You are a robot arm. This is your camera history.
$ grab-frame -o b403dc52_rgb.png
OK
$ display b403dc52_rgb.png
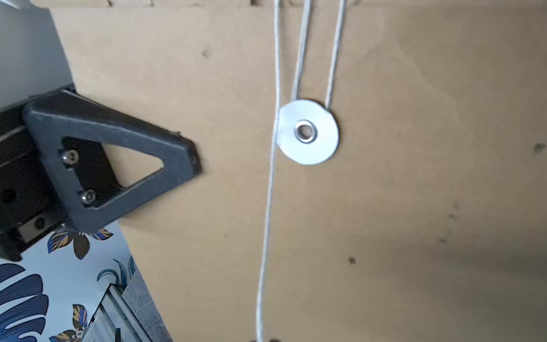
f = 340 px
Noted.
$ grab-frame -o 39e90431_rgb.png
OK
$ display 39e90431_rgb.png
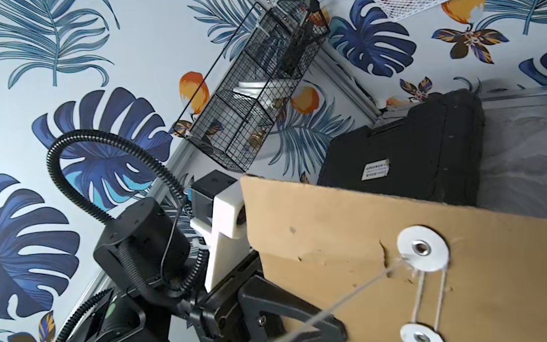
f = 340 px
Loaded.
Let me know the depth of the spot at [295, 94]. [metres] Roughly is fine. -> 0.90 m
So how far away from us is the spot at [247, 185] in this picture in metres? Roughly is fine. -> 0.23 m
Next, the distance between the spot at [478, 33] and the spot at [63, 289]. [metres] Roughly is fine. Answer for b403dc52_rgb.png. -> 0.81 m
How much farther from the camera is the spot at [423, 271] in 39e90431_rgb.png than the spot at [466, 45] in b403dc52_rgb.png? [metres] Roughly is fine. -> 0.09 m
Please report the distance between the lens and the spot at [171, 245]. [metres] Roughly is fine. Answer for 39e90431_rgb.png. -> 0.31 m
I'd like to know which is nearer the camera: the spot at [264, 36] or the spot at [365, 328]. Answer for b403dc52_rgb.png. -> the spot at [264, 36]
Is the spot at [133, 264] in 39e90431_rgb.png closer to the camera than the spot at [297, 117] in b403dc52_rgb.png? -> nope
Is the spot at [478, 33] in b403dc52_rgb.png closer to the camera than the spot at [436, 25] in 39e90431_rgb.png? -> yep
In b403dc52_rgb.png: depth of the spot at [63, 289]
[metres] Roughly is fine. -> 0.68 m
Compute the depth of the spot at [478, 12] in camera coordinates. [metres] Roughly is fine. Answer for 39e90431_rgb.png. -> 0.58 m
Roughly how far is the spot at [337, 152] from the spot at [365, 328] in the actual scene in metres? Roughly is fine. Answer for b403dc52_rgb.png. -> 0.10 m
